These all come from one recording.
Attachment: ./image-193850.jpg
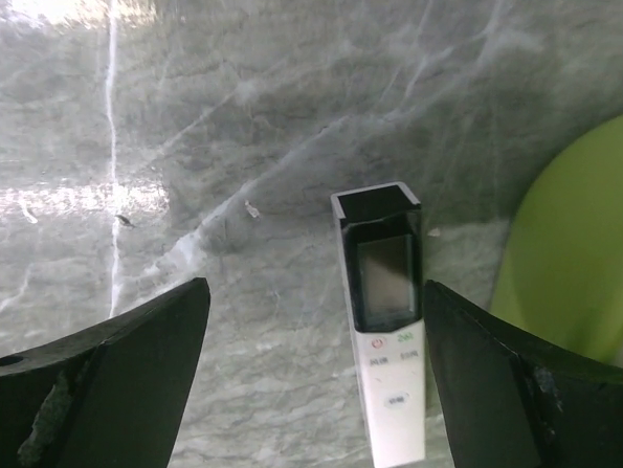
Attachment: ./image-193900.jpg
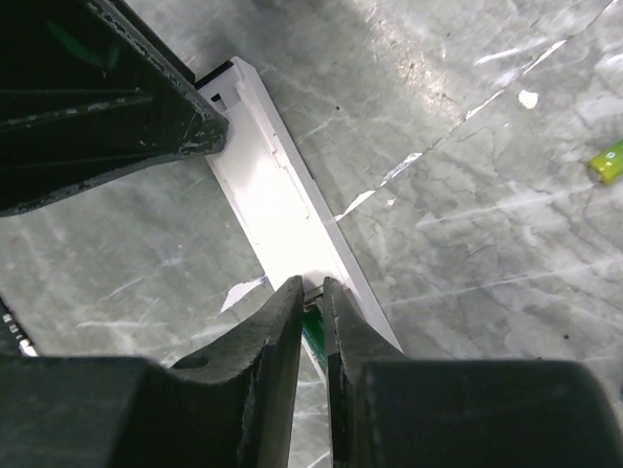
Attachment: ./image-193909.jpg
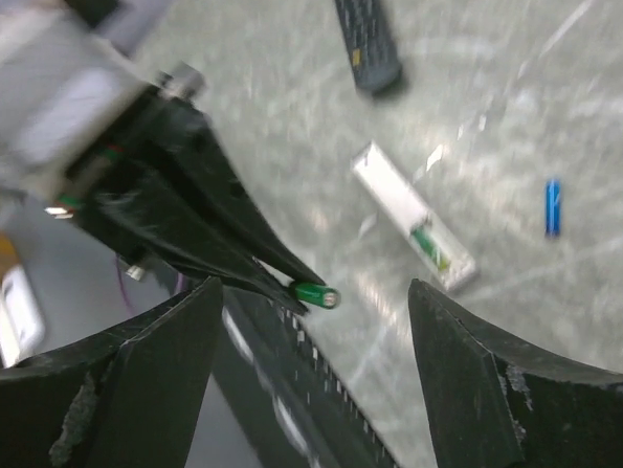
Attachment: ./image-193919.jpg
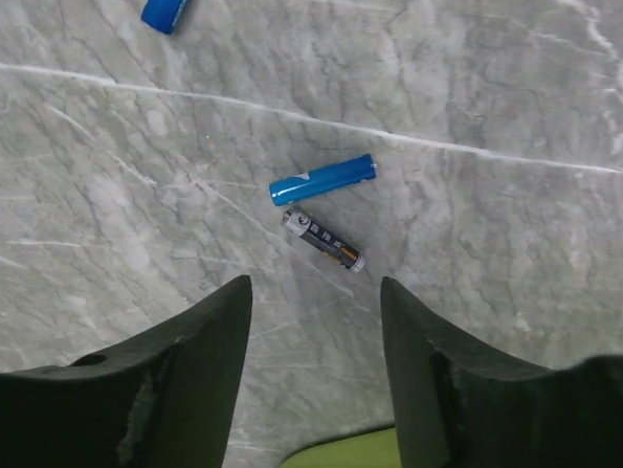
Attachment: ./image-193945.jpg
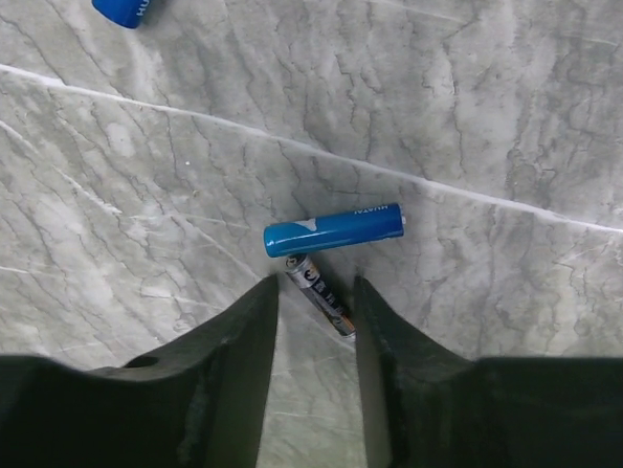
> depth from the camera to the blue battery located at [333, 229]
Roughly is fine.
12 centimetres.
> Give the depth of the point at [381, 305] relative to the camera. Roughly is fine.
11 centimetres.
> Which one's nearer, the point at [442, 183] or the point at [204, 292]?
The point at [442, 183].
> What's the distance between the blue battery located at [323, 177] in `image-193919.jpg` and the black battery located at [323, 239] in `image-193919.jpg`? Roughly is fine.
3 centimetres.
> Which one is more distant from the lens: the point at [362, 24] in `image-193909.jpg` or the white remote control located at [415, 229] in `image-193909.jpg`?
The point at [362, 24] in `image-193909.jpg`.
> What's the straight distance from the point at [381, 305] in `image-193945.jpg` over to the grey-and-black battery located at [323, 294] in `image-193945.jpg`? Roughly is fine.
3 centimetres.
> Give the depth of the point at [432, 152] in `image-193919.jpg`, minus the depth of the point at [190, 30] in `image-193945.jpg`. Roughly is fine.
7 centimetres.
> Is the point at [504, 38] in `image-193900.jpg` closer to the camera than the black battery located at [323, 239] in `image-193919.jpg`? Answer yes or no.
Yes.
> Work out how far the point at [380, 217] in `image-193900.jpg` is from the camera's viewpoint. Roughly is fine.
16 centimetres.
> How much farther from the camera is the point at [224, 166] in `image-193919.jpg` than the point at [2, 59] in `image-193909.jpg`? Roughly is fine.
7 centimetres.
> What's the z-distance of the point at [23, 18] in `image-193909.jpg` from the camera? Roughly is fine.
10 centimetres.
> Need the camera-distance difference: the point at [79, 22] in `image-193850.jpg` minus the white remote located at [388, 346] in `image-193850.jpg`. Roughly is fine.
-4 centimetres.
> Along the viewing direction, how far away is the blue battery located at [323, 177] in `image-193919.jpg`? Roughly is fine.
16 centimetres.
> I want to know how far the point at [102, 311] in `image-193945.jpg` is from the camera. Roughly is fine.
17 centimetres.
